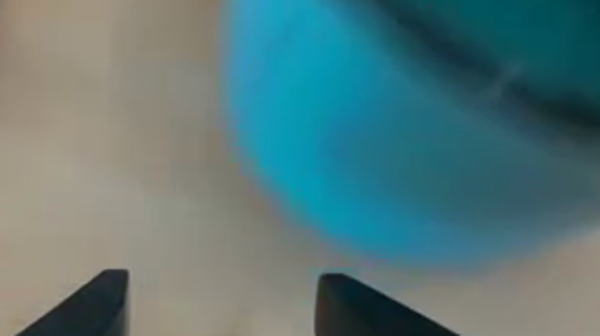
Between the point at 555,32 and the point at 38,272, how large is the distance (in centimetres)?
13.3

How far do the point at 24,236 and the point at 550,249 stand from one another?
133mm

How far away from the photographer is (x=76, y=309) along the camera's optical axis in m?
0.085

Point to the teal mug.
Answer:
[494, 9]

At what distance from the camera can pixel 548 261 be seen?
0.188m

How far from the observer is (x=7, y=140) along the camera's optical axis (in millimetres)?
161

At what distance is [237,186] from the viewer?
0.565 feet

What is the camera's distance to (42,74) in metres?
0.170

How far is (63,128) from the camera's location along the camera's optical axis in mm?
166

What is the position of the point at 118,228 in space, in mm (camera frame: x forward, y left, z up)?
(162, 45, -15)

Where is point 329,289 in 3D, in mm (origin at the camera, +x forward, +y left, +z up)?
(103, -4, -18)

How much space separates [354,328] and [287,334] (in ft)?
0.247

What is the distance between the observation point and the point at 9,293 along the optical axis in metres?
0.151

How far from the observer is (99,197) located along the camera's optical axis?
0.163m
